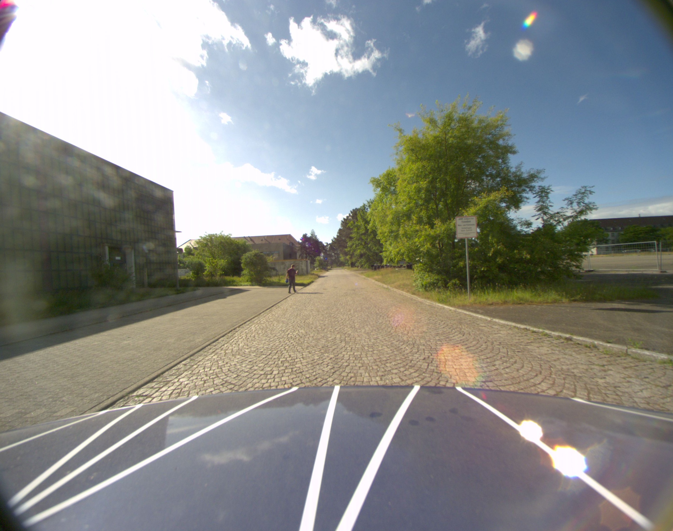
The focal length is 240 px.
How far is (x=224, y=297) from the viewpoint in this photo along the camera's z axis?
45.0ft

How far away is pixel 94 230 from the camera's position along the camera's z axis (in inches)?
674

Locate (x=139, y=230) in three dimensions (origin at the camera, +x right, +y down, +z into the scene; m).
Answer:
(-17.61, -3.32, 20.97)

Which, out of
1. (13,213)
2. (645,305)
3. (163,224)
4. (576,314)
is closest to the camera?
(576,314)

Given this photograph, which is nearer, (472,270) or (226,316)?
(226,316)

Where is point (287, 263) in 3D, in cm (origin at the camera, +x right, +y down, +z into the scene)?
(-746, -62, 3484)

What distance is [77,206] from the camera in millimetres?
16043

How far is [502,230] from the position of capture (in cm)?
1026

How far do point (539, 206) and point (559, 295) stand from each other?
382cm

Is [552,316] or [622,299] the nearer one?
[552,316]

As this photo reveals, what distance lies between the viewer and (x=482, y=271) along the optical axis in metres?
9.01

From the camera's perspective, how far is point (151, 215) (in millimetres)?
22539

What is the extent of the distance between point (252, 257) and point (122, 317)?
40.7 ft

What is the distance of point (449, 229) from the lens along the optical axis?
34.5 feet

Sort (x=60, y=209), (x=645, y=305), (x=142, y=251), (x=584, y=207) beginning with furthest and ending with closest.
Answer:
(x=142, y=251)
(x=60, y=209)
(x=584, y=207)
(x=645, y=305)

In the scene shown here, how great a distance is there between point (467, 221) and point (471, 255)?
1846 millimetres

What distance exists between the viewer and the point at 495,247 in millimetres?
9214

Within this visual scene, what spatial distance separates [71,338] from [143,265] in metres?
18.5

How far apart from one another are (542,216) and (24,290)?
26.3 metres

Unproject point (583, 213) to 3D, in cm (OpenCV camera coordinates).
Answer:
(947, -210, 910)

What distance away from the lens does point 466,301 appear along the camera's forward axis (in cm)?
850

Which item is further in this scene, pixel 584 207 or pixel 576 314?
pixel 584 207

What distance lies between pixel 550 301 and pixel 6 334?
16.4 meters
